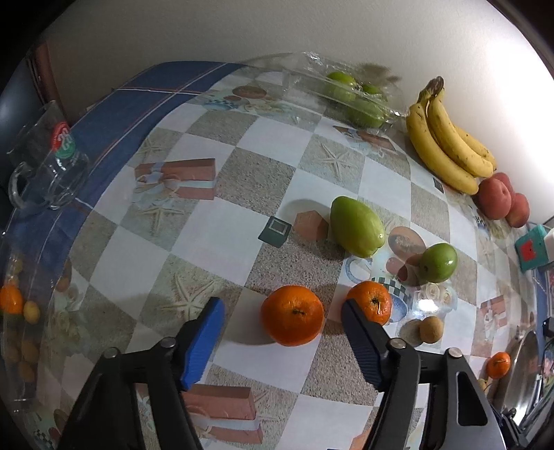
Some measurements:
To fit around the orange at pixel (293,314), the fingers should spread 3.7 cm.
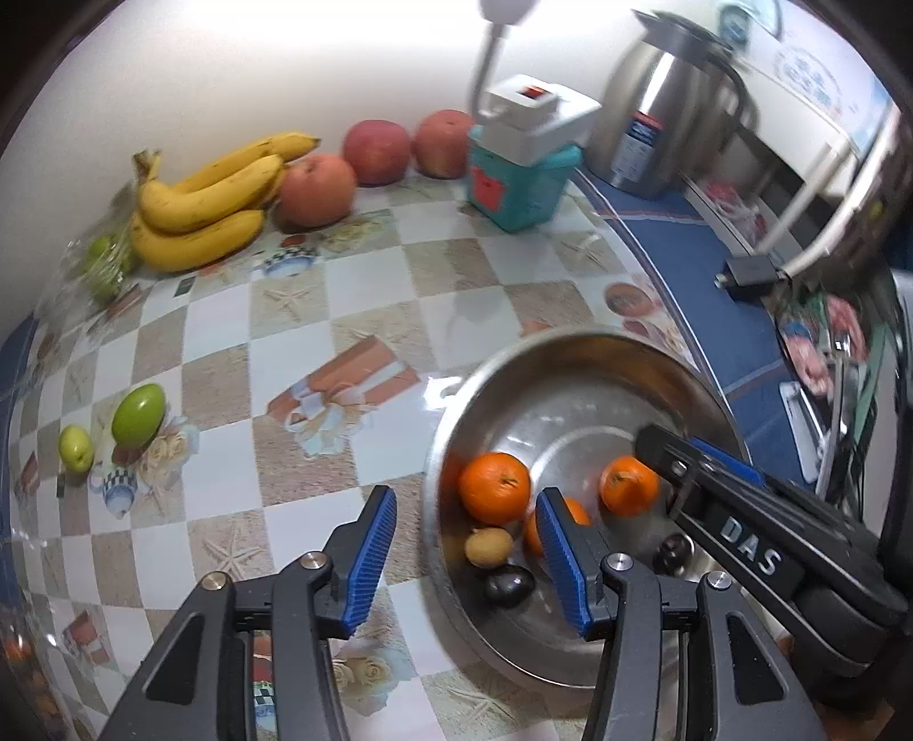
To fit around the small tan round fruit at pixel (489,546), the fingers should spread 2.5 cm.
